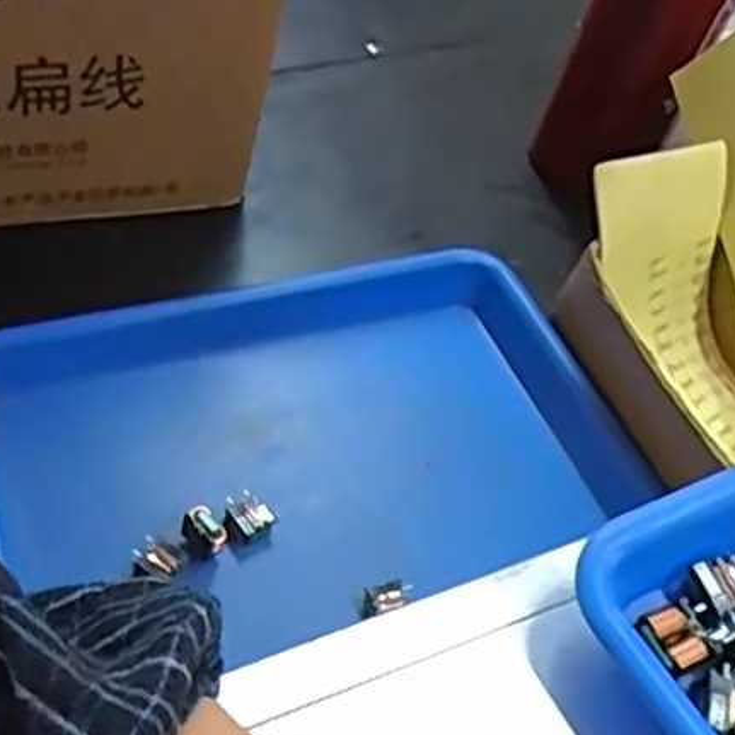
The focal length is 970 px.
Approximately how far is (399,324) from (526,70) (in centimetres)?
28.7

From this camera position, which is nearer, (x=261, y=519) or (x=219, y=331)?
(x=261, y=519)

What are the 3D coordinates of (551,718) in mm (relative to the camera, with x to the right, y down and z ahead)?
(56, 110, 306)

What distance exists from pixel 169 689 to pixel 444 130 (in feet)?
1.927

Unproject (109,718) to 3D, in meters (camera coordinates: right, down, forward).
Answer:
(-0.057, 0.078, 0.203)

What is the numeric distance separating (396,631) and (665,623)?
8.5 centimetres

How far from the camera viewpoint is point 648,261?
573 mm

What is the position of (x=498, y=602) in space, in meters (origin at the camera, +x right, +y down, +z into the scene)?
(0.042, 0.078, 0.323)

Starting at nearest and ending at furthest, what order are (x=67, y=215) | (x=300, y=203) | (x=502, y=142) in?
(x=67, y=215) < (x=300, y=203) < (x=502, y=142)

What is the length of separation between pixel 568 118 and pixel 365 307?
215mm

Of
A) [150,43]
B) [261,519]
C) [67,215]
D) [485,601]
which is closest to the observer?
[485,601]

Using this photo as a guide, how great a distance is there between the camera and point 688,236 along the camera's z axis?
0.574 m

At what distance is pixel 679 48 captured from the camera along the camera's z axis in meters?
0.633

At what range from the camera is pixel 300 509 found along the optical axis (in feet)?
1.629

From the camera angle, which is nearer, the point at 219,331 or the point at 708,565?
the point at 708,565

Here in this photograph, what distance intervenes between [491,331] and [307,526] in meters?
0.193

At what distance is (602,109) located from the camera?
0.675 m

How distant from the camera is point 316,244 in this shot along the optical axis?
2.103 ft

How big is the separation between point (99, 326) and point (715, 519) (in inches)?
12.31

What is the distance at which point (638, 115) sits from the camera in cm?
67.2

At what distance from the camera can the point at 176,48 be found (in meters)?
0.528

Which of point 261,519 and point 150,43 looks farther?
point 150,43

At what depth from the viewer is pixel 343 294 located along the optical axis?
0.571 m
